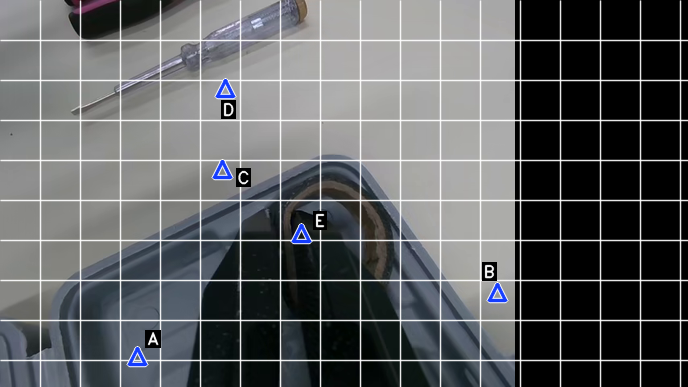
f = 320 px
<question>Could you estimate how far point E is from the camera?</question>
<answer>8.1 centimetres</answer>
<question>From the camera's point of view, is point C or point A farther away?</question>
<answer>Point C</answer>
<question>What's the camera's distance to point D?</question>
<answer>16.0 centimetres</answer>
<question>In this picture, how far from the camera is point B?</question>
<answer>11.1 centimetres</answer>
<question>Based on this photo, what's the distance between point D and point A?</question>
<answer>12.4 centimetres</answer>
